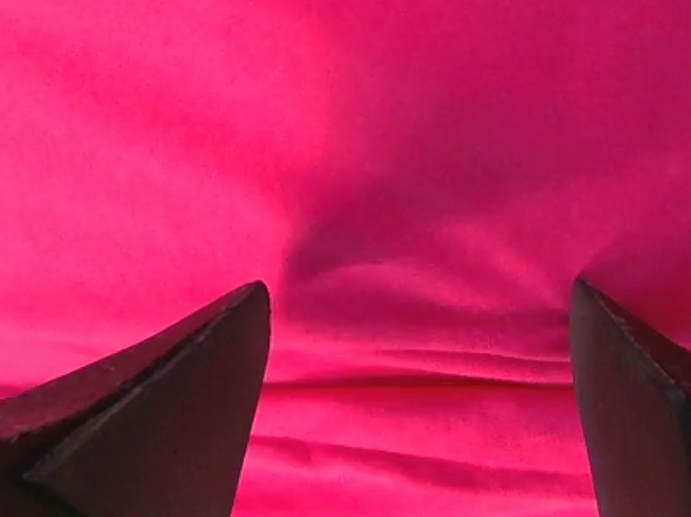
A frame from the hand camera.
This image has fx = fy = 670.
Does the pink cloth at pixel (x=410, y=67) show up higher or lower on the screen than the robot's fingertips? higher
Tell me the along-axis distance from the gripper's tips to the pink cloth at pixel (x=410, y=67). 2.1 centimetres
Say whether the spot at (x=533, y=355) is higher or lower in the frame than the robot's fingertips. lower
